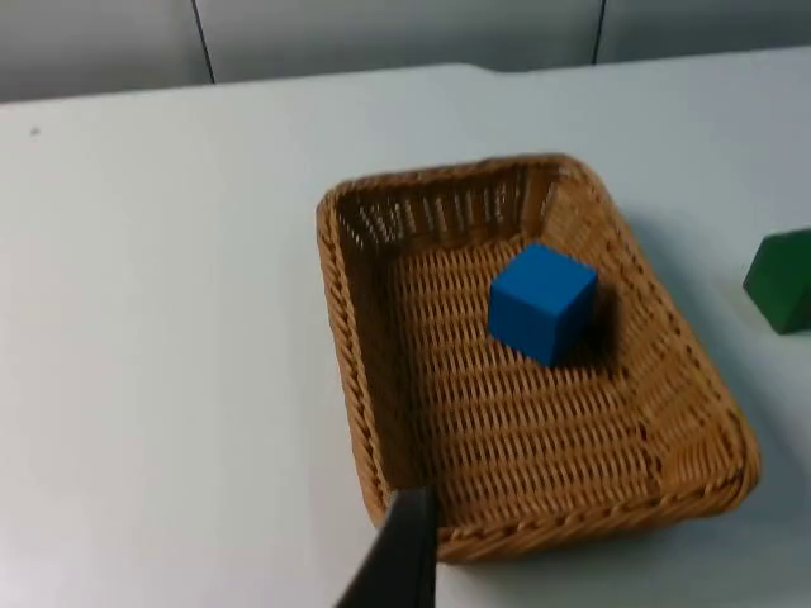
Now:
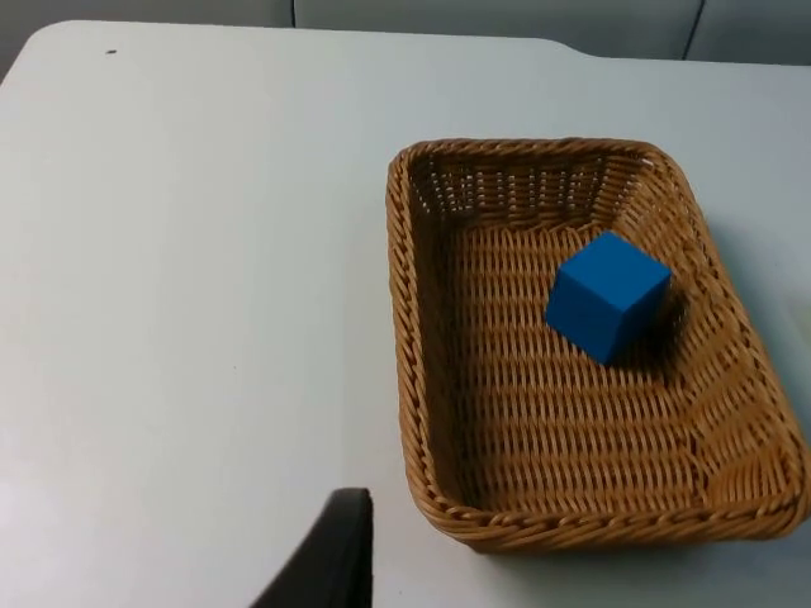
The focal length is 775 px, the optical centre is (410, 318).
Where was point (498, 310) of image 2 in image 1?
[442, 329]
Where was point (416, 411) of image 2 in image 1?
[367, 440]
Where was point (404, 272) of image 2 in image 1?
[342, 309]
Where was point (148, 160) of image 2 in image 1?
[82, 231]
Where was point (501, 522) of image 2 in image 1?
[461, 536]
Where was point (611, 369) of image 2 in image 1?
[556, 370]
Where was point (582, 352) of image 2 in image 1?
[527, 358]
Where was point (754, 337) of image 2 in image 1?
[683, 324]
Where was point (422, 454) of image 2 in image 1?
[378, 481]
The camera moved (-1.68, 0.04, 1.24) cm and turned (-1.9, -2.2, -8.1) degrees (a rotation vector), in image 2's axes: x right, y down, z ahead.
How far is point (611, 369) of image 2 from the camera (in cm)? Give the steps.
Same point in image 1: (556, 370)
Lens distortion: small
Corrected for the turn = (556, 370) rotated by (1.9, 2.2, 8.1) degrees = (580, 367)
Disparity in x = 580 − 611 = -31 px
Pixels from centre = 580 − 410 = 170 px
Depth = (focal length × move right − pixels from centre × move ahead) ÷ disparity = (775 × (-1.68) − 170 × 1.24) ÷ (-31) = (-1302 − 210.8) ÷ (-31) = -1512.8 ÷ (-31) = 48.8 cm
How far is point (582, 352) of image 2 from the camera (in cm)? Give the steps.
Same point in image 1: (527, 358)
Lens distortion: small
Corrected for the turn = (527, 358) rotated by (1.9, 2.2, 8.1) degrees = (552, 351)
Disparity in x = 552 − 582 = -30 px
Pixels from centre = 552 − 410 = 142 px
Depth = (focal length × move right − pixels from centre × move ahead) ÷ disparity = (775 × (-1.68) − 142 × 1.24) ÷ (-30) = (-1302 − 176.08) ÷ (-30) = -1478.08 ÷ (-30) = 49.3 cm
